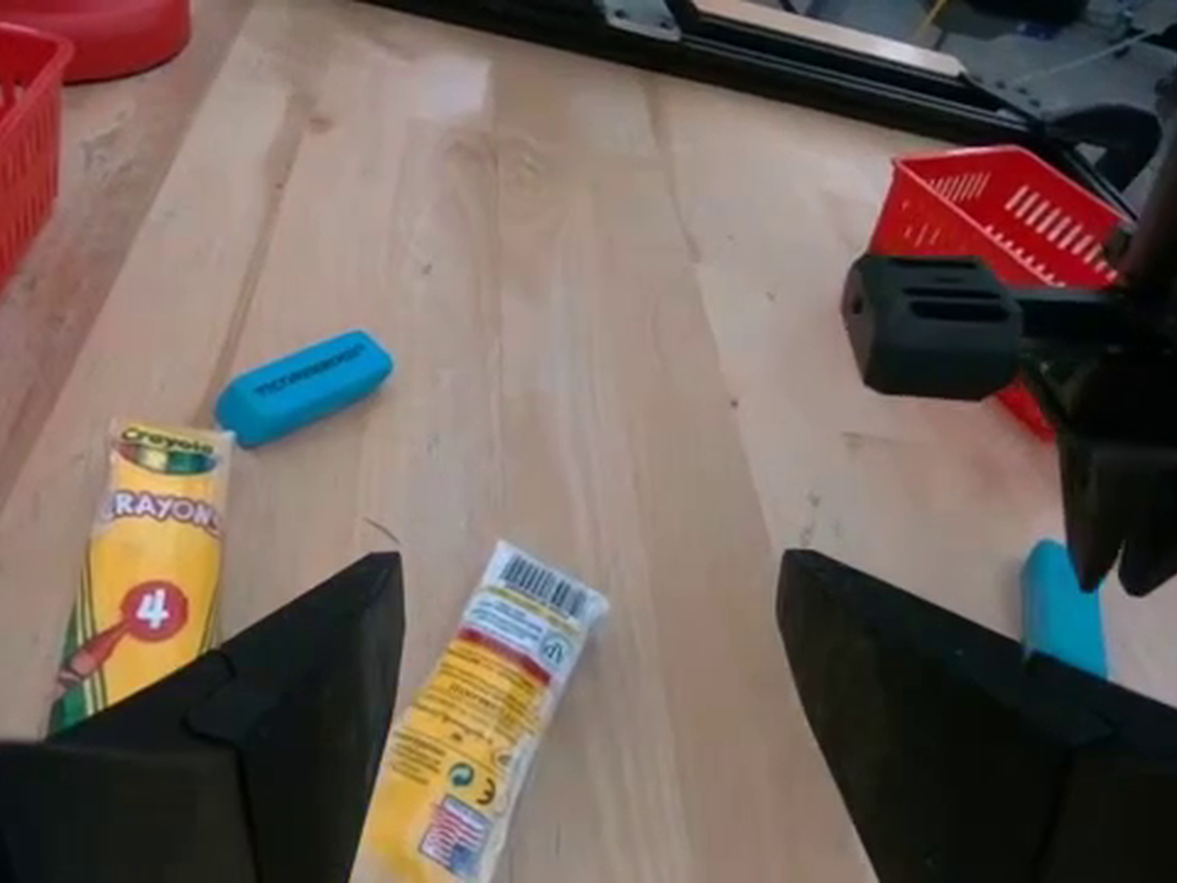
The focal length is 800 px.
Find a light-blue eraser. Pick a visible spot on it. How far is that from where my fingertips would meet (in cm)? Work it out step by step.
Where the fingertips would meet: pixel (592, 583), depth ≈ 10.9 cm
Light-blue eraser: pixel (295, 391), depth ≈ 25.3 cm
Ahead = object depth - fingertip depth = 25.3 - 10.9 = 14.4 cm
Right of the fingertips ≈ -8.0 cm
Down from the fingertips ≈ -3.7 cm
Straight-line distance = √(ahead² + right² + down²) = √(14.4² + (-8.0)² + (-3.7)²) = 16.9 cm
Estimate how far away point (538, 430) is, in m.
0.282
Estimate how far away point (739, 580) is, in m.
0.259
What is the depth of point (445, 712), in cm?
18.8
